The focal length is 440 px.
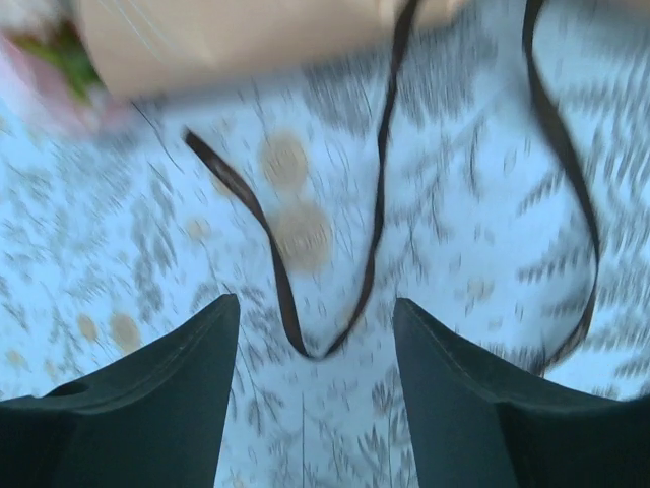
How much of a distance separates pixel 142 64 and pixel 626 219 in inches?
8.04

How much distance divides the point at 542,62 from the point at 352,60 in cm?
8.2

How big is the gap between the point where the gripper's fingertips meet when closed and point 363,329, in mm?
88

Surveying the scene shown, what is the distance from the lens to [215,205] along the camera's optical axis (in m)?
0.254

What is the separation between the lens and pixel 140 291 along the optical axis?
0.958 feet

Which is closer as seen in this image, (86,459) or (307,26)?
(86,459)

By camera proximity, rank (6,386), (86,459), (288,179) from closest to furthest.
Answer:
(86,459) < (288,179) < (6,386)

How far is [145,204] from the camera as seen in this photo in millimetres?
275

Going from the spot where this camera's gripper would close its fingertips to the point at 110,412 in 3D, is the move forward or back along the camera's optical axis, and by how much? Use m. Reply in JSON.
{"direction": "back", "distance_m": 0.092}

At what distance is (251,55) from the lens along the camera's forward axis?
6.36 inches

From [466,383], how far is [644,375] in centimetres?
15.3

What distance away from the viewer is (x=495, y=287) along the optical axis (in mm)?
199

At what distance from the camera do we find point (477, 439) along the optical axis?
0.070m

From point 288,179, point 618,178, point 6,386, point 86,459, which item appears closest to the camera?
point 86,459

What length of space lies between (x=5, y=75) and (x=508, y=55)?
8.64 inches

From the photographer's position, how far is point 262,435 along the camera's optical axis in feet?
0.895

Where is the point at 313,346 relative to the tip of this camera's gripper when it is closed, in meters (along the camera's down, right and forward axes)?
(0.037, -0.004, 0.096)

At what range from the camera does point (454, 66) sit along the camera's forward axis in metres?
0.188

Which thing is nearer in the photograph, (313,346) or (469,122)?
(469,122)

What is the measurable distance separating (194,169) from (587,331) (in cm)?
21.7

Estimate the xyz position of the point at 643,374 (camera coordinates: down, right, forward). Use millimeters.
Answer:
(55, 134, 181)

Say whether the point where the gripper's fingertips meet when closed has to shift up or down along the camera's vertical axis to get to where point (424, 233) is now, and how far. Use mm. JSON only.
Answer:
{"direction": "up", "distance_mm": 25}

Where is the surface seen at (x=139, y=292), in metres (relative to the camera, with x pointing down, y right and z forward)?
(0.032, -0.125, 0.293)

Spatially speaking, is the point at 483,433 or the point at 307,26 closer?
the point at 483,433

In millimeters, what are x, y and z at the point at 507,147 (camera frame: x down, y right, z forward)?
(-41, 78, 186)

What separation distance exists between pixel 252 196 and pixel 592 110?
16.4 centimetres

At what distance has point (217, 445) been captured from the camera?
0.116 meters
